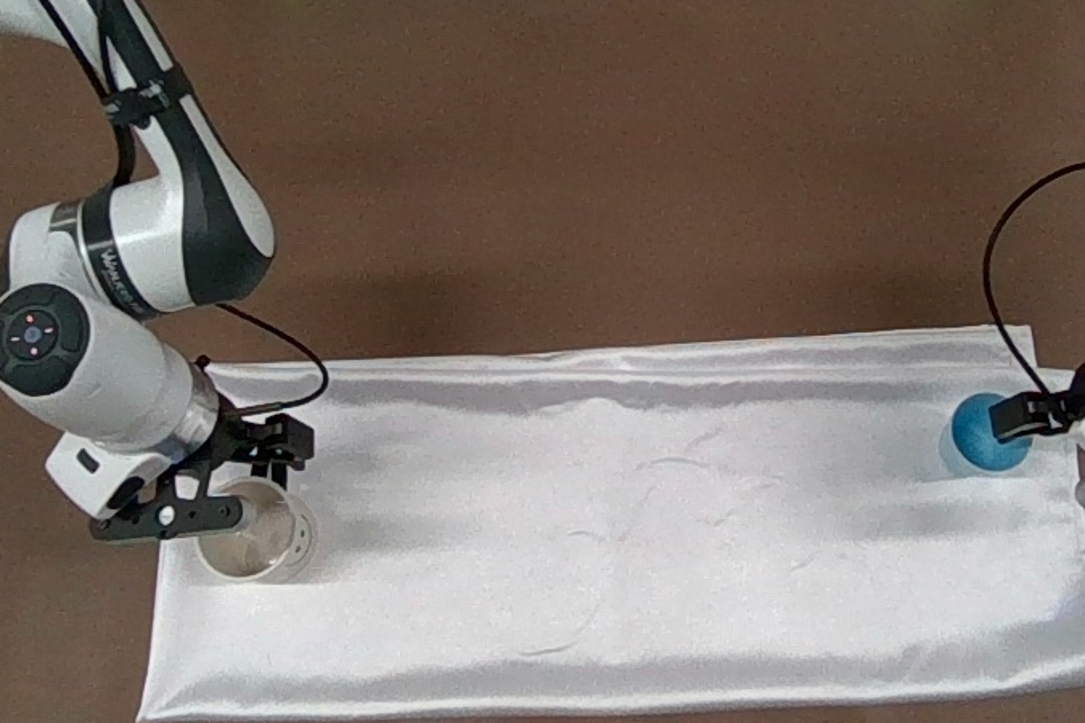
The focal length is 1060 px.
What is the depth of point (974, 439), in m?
1.048
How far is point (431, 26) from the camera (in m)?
1.243
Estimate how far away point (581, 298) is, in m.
1.121
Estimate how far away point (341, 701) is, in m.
0.976
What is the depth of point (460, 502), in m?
1.045
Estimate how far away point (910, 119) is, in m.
1.181
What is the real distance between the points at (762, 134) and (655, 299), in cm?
23.0
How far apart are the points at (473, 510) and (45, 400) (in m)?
0.470
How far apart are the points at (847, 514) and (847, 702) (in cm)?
17.1
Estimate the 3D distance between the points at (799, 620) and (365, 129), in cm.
70.0
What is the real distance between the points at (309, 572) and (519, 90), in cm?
56.5
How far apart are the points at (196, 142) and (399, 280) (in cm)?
43.8
